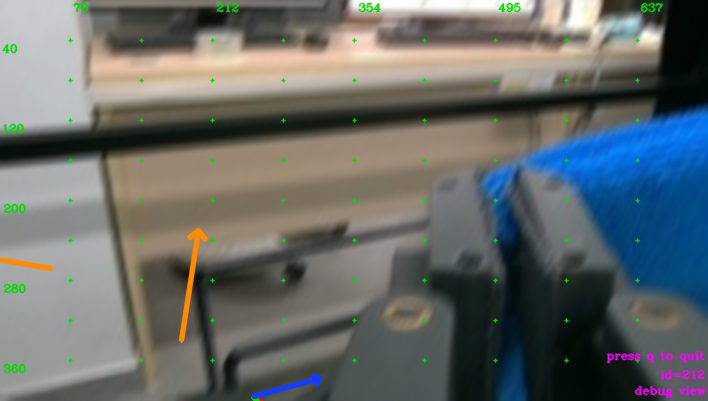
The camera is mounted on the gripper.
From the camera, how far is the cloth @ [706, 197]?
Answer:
0.14 m
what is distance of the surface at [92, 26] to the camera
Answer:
1.61 m
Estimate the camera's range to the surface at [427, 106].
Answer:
1.10 m
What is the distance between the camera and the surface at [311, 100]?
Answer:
1.36 m
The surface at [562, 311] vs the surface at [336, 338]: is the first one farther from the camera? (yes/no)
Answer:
no
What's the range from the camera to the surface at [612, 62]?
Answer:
1.63 m
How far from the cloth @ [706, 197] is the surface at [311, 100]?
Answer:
1.25 m
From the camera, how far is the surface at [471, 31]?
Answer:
1.72 m
